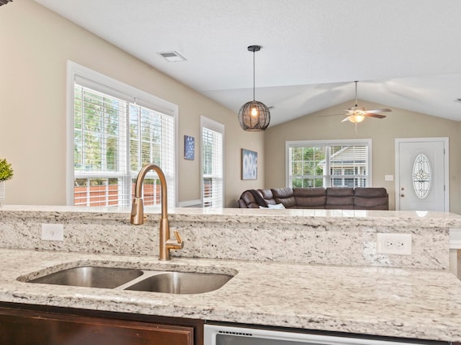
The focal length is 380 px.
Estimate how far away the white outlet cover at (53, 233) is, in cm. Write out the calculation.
Edges: (41, 232), (63, 232)
Physical size ≈ 10.3 cm
Size in the image = 63 - 41 = 22 px
Distance from the camera = focal length × physical size / size in the image = 380 × 10.3 / 22 = 177.9 cm
